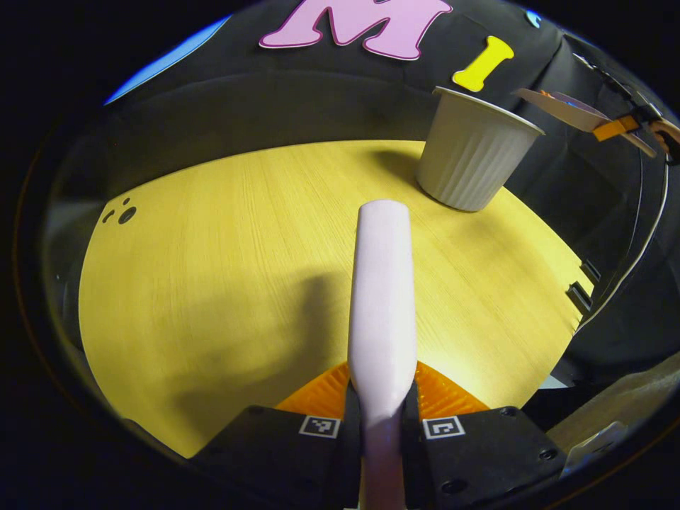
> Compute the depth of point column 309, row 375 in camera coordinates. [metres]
0.211 m.
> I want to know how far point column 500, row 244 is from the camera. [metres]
0.372 m.
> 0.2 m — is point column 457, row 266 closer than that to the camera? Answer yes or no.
No.
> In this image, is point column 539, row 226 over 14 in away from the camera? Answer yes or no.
Yes.
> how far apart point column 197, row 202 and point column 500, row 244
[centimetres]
61.0 cm.
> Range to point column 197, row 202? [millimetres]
371 mm.
